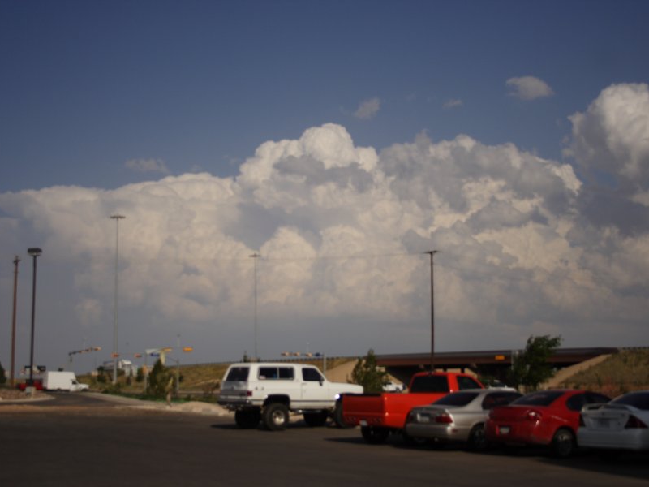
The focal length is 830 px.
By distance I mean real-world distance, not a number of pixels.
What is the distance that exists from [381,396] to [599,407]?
6474 mm

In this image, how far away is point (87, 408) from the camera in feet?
144

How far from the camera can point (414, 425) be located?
20.9 m

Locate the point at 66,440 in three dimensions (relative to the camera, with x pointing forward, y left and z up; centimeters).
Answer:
(2307, 708, -541)

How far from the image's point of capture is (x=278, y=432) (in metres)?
27.9

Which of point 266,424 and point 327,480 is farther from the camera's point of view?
point 266,424

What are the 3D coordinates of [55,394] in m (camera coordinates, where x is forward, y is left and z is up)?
(70.05, 22.45, -12.64)

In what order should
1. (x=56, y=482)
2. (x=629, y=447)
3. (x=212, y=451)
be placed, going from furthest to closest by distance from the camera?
(x=212, y=451) > (x=629, y=447) > (x=56, y=482)

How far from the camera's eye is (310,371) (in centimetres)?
2983

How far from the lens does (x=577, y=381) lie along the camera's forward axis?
7210cm

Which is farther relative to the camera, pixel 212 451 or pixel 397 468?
pixel 212 451

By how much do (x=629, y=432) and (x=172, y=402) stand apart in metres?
37.6

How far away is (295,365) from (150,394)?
40.1 metres

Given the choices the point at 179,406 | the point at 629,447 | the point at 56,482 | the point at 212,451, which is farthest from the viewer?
the point at 179,406

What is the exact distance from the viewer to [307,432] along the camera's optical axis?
91.5 feet

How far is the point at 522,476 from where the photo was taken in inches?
614

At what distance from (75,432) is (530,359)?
29.4m

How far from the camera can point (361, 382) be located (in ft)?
177

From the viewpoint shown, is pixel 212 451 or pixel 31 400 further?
pixel 31 400

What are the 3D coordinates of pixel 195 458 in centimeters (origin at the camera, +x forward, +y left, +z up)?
(1812, 278, -467)

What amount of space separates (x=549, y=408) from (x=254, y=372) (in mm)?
12265

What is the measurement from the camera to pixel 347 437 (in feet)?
83.7

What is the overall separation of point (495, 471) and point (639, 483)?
2.93 meters
